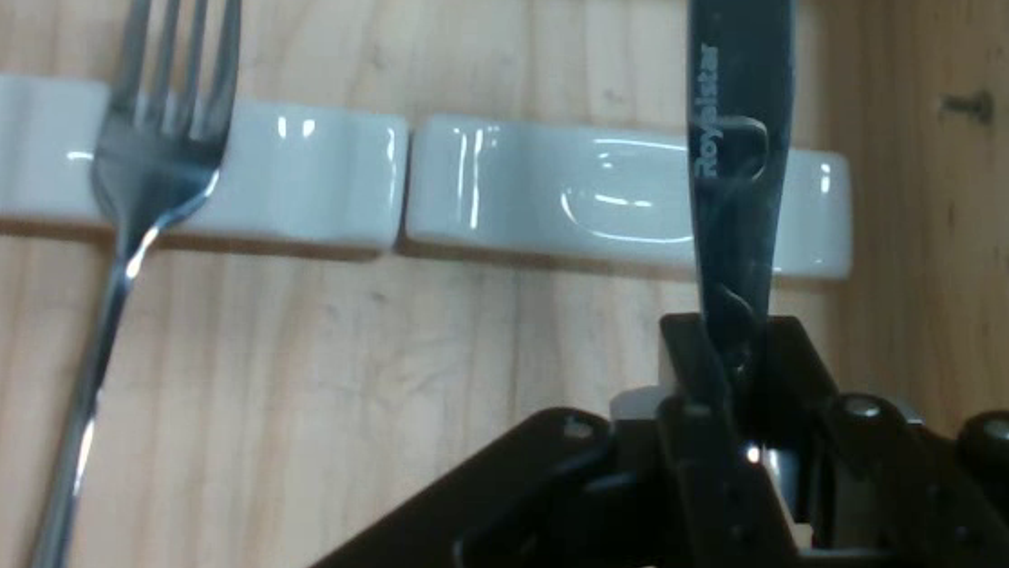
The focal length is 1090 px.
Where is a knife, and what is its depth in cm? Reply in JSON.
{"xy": [742, 69], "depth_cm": 16.9}
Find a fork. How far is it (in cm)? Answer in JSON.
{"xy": [154, 152], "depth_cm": 25.7}
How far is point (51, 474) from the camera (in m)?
0.250
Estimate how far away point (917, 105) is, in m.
0.293
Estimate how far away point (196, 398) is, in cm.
25.9
